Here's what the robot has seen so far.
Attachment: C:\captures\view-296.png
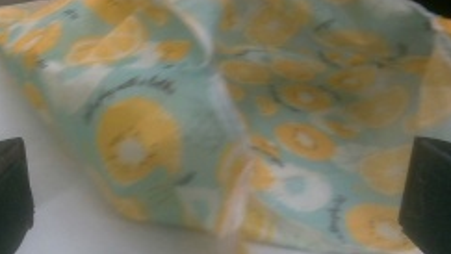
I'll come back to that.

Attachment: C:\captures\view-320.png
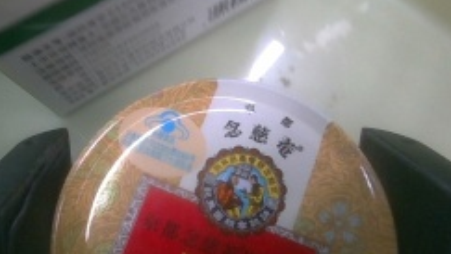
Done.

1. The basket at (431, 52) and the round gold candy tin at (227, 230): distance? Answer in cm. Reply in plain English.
The distance from the basket at (431, 52) to the round gold candy tin at (227, 230) is 8.2 cm.
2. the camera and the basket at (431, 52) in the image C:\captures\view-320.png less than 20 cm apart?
yes
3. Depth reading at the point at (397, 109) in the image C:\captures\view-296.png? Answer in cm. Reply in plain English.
In camera coordinates, the point at (397, 109) in the image C:\captures\view-296.png has a depth of 33.0 cm.
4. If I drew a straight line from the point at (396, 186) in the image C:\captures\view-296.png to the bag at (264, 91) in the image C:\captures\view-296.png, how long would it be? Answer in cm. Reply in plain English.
A string stretched from the point at (396, 186) in the image C:\captures\view-296.png to the bag at (264, 91) in the image C:\captures\view-296.png would measure 12.1 cm.
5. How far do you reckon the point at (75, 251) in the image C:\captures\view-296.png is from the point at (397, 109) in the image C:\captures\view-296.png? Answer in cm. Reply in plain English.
The distance from the point at (75, 251) in the image C:\captures\view-296.png to the point at (397, 109) in the image C:\captures\view-296.png is 25.9 cm.
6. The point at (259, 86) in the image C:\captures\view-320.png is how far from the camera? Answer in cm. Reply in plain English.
The estimated depth of the point at (259, 86) in the image C:\captures\view-320.png from the camera is 7.7 cm.
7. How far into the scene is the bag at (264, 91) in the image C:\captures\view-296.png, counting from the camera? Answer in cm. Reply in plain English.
The z-distance from the camera to the bag at (264, 91) in the image C:\captures\view-296.png is 34.4 cm.
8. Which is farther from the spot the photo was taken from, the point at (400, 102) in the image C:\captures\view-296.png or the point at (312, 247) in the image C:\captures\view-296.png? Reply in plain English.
Between the point at (400, 102) in the image C:\captures\view-296.png and the point at (312, 247) in the image C:\captures\view-296.png, the one lying at greater depth is the point at (400, 102) in the image C:\captures\view-296.png.
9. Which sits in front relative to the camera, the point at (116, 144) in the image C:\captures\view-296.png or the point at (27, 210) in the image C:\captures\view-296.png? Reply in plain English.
Between the point at (116, 144) in the image C:\captures\view-296.png and the point at (27, 210) in the image C:\captures\view-296.png, the lens is nearest to the point at (27, 210) in the image C:\captures\view-296.png.
